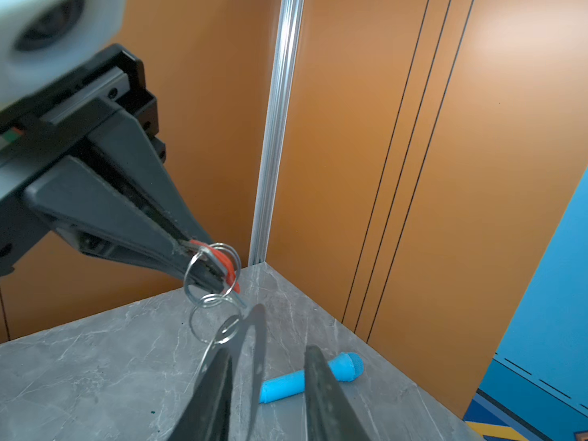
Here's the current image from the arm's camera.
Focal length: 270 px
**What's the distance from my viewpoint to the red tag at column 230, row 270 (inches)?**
~4.6 inches

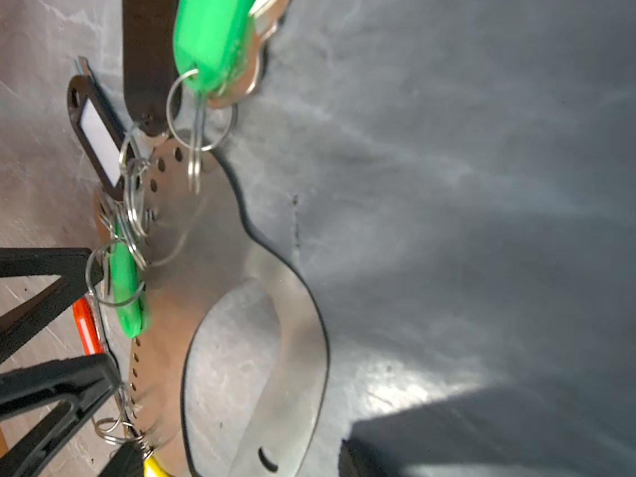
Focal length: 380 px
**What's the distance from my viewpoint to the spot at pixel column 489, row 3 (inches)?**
~2.4 inches

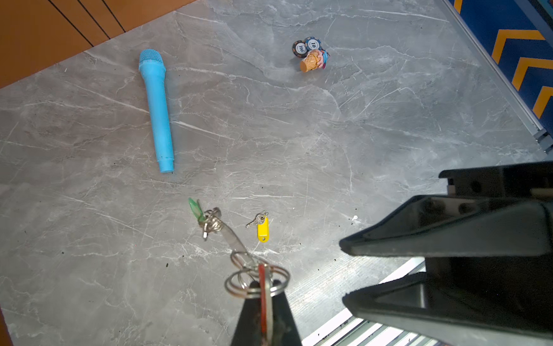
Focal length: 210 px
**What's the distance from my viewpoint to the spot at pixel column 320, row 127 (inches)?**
~18.5 inches

